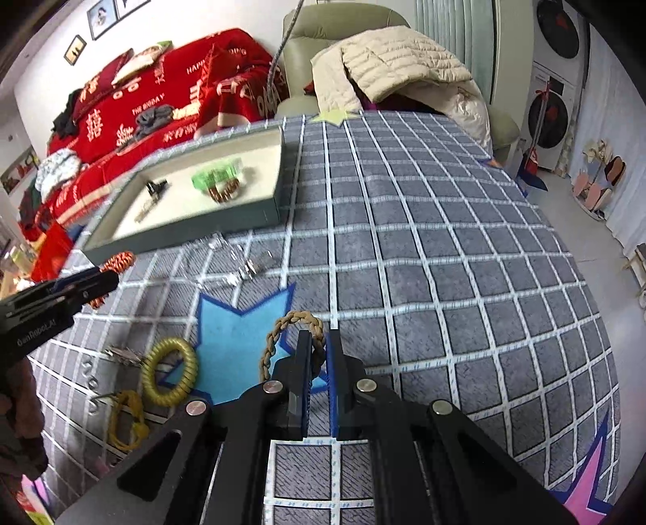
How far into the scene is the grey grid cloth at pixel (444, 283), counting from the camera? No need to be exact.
approximately 181 mm
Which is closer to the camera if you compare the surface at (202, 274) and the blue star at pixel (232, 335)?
the blue star at pixel (232, 335)
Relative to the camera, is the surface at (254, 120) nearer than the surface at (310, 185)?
no
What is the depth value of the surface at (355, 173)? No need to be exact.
approximately 285 mm
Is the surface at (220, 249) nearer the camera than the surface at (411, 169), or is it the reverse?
the surface at (220, 249)
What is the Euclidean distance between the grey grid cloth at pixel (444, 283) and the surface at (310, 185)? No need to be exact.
approximately 184 mm
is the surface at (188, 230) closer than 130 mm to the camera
no
